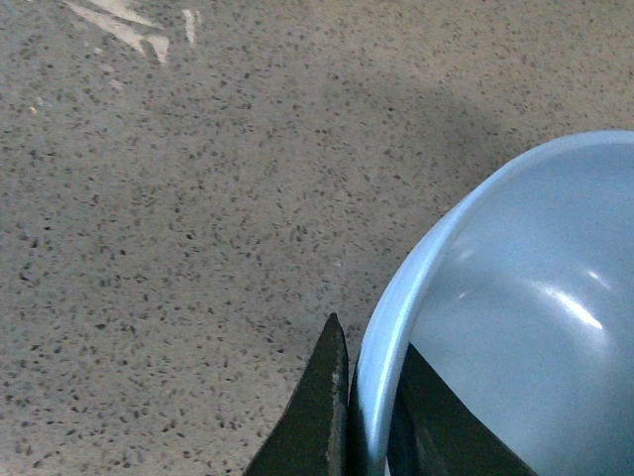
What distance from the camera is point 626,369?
0.423 feet

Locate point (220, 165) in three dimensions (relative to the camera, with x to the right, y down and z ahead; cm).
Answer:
(-4.0, -3.2, 16.3)

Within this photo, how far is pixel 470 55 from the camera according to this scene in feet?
0.640

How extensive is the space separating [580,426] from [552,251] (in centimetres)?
5.9

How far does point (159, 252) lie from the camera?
152mm

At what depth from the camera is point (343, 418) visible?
66 mm

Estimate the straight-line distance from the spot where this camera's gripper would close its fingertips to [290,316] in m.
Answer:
0.058

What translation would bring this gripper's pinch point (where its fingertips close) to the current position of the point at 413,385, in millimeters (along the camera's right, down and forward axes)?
(9, 4, -30)

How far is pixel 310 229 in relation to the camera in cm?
16.4

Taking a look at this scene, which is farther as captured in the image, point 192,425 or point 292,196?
point 292,196

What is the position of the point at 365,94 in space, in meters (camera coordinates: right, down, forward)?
(0.022, -0.068, 0.181)

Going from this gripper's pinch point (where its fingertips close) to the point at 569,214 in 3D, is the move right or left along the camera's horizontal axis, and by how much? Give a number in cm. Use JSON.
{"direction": "right", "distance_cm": 6.6}

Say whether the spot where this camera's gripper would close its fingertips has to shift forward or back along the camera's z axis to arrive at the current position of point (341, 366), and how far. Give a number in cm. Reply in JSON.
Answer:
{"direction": "back", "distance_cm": 2.5}

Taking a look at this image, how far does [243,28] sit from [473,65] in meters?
0.112

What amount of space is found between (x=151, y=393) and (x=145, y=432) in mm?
13

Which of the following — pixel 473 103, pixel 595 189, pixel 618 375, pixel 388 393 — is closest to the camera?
pixel 388 393

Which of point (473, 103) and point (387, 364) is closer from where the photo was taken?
point (387, 364)

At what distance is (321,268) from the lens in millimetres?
161

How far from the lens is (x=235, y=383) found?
5.81 inches

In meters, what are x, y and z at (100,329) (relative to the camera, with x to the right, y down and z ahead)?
(-0.079, 0.031, 0.143)

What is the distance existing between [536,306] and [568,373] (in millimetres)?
25

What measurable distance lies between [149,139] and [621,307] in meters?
0.182

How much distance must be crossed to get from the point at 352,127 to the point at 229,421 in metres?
0.131

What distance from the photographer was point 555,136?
0.633 feet

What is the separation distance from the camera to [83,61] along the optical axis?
16.2cm

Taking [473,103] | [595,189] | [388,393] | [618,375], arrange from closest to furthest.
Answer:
1. [388,393]
2. [595,189]
3. [618,375]
4. [473,103]
